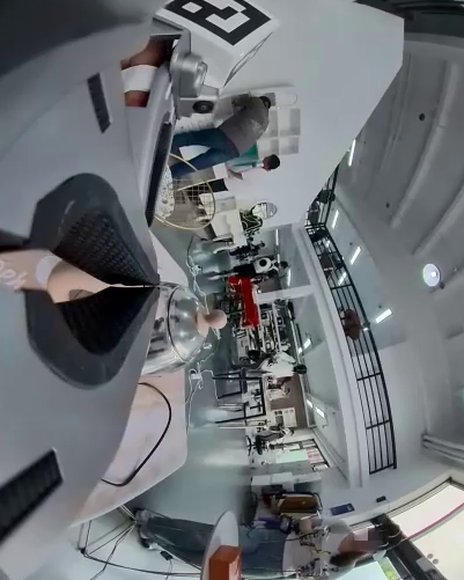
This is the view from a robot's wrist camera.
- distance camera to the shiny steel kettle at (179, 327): 0.18 m.
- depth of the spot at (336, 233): 5.31 m.
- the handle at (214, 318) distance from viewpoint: 0.20 m.
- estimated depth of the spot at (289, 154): 2.14 m.
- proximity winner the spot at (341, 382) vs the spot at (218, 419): The spot at (218, 419).
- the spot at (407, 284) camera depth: 3.27 m.
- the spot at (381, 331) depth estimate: 3.75 m.
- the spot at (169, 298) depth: 0.19 m.
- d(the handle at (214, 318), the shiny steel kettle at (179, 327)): 0.04 m.
